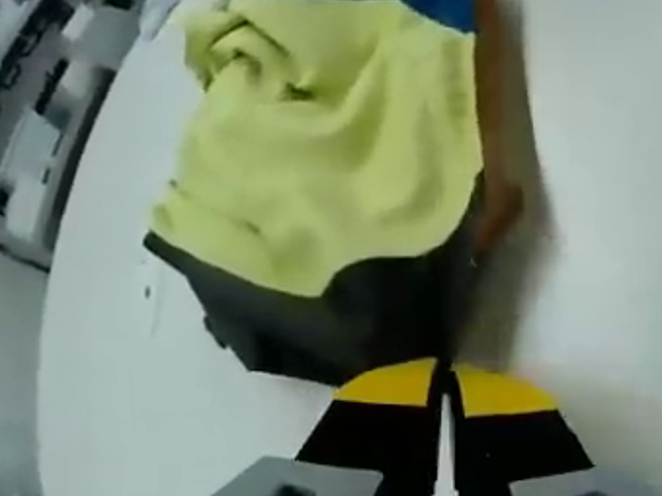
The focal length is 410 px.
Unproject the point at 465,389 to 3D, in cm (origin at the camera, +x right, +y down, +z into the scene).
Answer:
(3.1, 3.6, 9.6)

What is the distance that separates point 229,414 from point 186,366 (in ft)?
0.194

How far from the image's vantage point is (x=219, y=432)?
0.229 metres

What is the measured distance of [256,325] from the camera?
0.586 feet

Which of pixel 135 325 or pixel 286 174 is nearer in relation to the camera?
pixel 286 174

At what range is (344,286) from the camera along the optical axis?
140mm

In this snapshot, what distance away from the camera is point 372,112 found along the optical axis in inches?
7.80

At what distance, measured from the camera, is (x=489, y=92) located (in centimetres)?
16.6

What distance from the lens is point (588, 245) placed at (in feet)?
0.413

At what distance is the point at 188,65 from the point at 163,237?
0.371 ft

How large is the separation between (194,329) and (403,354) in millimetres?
182

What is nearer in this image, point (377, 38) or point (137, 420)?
point (377, 38)

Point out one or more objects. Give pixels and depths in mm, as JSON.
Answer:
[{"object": "garment", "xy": [329, 168], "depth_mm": 191}]

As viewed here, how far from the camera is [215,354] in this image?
247mm

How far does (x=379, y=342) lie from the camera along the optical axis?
13.4 cm

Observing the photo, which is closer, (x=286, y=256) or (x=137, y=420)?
(x=286, y=256)

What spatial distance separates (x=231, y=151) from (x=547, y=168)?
5.82 inches

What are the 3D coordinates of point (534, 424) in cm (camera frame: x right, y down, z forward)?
(4.0, 3.9, 7.5)
